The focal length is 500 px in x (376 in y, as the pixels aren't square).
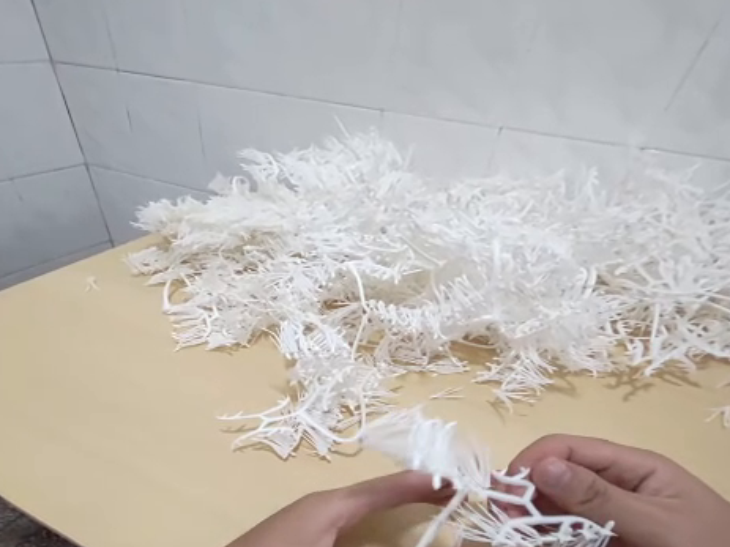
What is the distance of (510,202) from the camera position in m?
0.520

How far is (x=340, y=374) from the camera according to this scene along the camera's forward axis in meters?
0.317

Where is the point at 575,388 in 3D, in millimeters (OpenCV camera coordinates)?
(170, 122, 397)

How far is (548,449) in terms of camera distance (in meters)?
0.201

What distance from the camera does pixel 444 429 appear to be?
1.092 feet

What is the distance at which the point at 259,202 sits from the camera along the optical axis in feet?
1.613

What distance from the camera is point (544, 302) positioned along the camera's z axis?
0.355 metres

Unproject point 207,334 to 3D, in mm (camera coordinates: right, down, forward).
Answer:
(-133, 67, 412)

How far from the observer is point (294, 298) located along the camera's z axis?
1.277 ft

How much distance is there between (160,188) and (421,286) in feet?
2.256

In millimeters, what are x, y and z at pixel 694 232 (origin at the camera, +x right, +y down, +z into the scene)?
(261, -38, 439)

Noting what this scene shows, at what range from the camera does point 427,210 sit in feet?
1.302

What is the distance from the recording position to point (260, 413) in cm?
30.8
